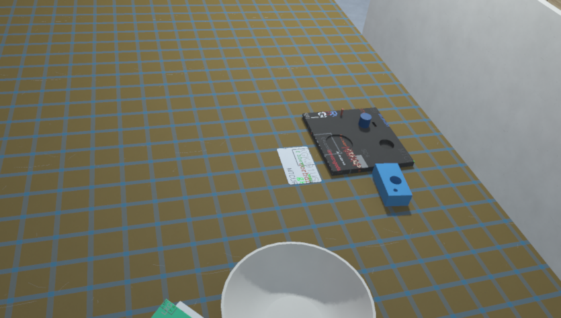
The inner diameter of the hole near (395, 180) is 0.8 inches.
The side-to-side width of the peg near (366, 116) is 0.8 inches.
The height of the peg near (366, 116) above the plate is 0.8 inches.
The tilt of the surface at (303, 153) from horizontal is 0 degrees.
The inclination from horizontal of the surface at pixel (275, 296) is 6 degrees.
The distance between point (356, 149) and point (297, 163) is 4.3 inches.
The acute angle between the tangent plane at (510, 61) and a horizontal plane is 90 degrees.
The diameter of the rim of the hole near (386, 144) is 1.1 inches.
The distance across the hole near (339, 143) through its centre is 1.9 inches.
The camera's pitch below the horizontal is 41 degrees.
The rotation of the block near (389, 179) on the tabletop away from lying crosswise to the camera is 82 degrees.
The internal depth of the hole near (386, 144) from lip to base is 0.3 inches.
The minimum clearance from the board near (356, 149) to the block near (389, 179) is 0.2 inches.
